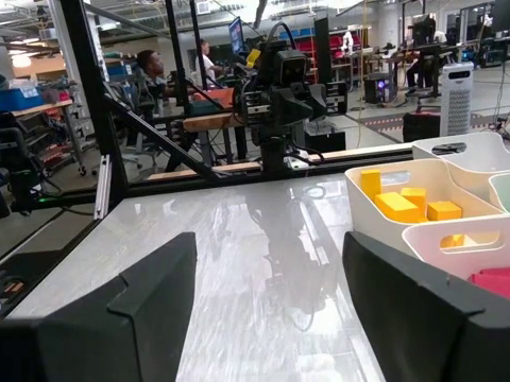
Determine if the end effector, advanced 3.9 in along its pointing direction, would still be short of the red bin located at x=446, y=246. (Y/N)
Y
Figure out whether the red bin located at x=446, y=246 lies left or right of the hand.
right
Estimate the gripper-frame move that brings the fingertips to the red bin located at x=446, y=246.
right: 7.7 in; down: 4.5 in; forward: 7.9 in
